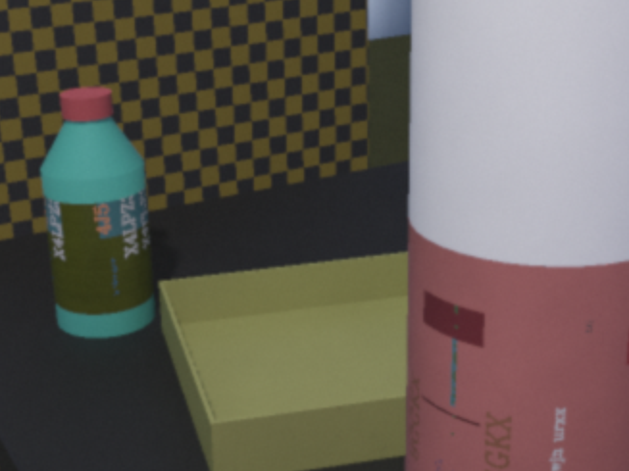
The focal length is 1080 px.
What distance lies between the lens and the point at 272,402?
0.564 m

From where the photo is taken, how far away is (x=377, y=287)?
2.241 feet

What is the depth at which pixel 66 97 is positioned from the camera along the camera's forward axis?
61.6 centimetres

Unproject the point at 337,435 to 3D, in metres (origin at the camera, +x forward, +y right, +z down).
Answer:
(0.508, 0.011, 0.093)

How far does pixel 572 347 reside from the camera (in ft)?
1.124

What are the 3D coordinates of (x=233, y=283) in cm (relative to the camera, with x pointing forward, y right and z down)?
(65.6, -4.9, 2.9)

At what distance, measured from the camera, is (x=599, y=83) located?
1.029 feet

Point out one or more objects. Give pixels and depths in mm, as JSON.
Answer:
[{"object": "bottle", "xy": [97, 222], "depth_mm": 621}]

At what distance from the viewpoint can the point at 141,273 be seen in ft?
2.128

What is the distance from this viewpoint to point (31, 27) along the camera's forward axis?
960mm

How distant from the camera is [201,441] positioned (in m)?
0.530
